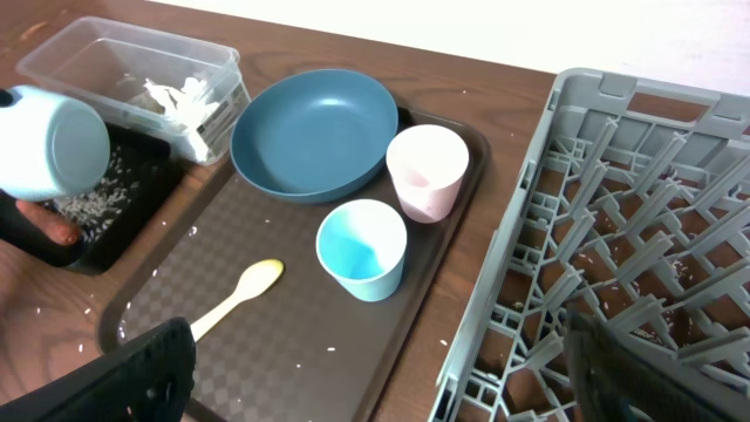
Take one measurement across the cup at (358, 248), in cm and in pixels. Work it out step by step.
Actual size ≈ 7.9 cm
Endpoints: (317, 242), (404, 255)
Size in pixels = √((404 - 317)² + (255 - 242)²) = 88 px
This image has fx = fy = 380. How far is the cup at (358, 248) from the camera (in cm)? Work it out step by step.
Distance from the camera = focal length × actual size / size in pixels = 380 × 7.9 / 88 = 34.1 cm
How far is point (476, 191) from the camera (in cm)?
42.5
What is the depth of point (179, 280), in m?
0.41
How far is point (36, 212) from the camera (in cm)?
45.0
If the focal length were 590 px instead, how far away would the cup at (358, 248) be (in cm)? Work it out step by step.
Distance from the camera = focal length × actual size / size in pixels = 590 × 7.9 / 88 = 53.0 cm
